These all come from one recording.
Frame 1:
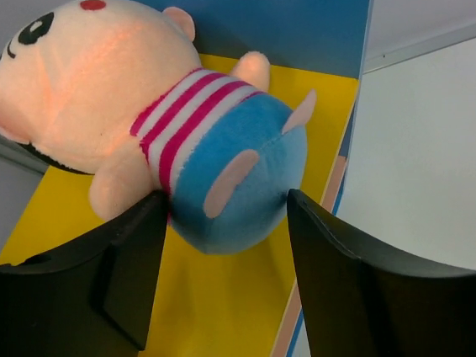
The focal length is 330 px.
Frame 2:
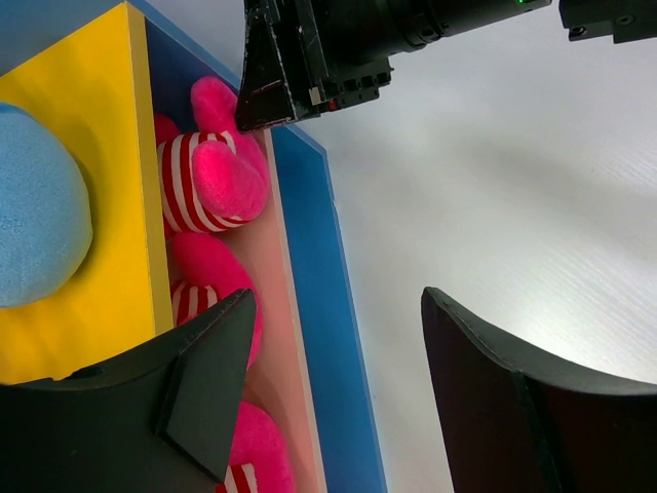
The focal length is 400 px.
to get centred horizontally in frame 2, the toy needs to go right.
